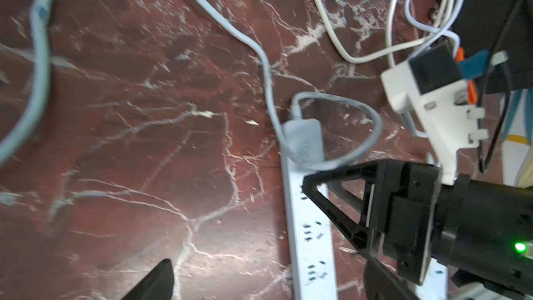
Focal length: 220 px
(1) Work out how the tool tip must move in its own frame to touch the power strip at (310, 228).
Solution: Right 4.8 centimeters, down 10.1 centimeters and forward 11.4 centimeters
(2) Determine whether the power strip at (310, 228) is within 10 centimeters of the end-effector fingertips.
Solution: No
